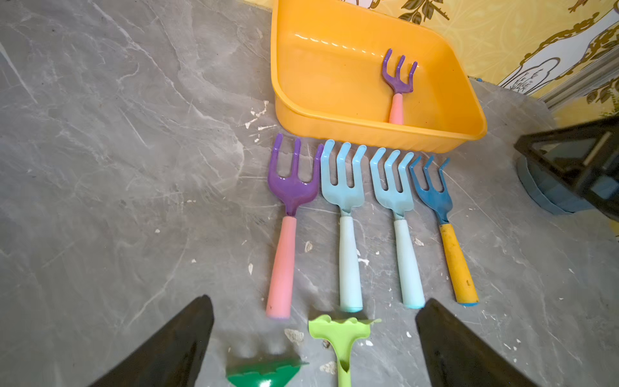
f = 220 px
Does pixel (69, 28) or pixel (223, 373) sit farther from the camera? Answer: Pixel (69, 28)
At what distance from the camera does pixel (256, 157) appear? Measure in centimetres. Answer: 29.9 centimeters
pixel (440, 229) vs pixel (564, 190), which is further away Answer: Pixel (564, 190)
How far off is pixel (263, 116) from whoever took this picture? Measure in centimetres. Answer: 32.8 centimeters
